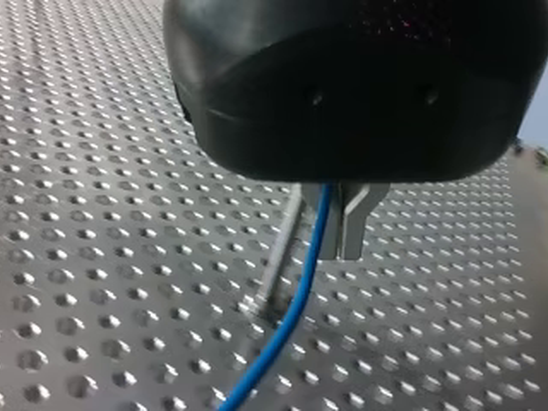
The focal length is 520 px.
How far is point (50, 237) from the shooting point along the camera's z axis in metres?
0.246

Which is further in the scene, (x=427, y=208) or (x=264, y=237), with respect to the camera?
(x=427, y=208)

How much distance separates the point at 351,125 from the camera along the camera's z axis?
0.083 meters

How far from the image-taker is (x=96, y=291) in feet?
0.732

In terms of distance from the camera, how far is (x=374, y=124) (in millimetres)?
83

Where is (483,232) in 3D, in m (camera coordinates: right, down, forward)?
(0.155, 0.020, 0.378)

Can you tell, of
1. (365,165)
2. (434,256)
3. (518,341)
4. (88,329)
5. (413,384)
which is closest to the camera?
(365,165)

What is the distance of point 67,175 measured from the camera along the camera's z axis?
289 millimetres

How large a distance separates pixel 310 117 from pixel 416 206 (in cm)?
31.5

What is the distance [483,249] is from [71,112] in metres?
0.293

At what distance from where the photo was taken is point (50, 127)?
1.070 ft

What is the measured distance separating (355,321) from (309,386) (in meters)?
0.056

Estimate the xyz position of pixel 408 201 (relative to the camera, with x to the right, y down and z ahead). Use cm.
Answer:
(10.0, -0.3, 38.4)

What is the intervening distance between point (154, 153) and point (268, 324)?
0.504 feet

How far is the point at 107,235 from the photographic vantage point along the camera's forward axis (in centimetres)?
25.5

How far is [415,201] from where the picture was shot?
389mm

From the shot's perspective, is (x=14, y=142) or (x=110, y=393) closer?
(x=110, y=393)
